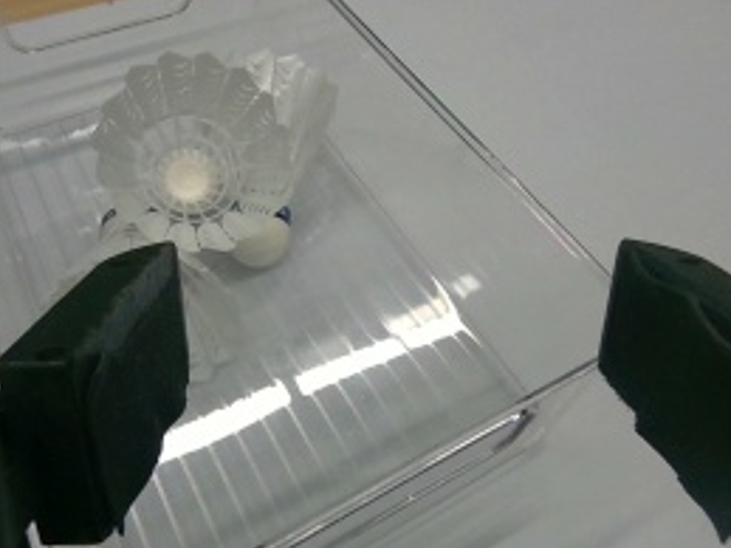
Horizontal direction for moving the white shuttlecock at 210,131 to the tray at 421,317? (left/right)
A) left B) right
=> B
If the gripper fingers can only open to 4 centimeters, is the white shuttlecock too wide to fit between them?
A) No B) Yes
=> B
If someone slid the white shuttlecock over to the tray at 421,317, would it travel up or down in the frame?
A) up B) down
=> B
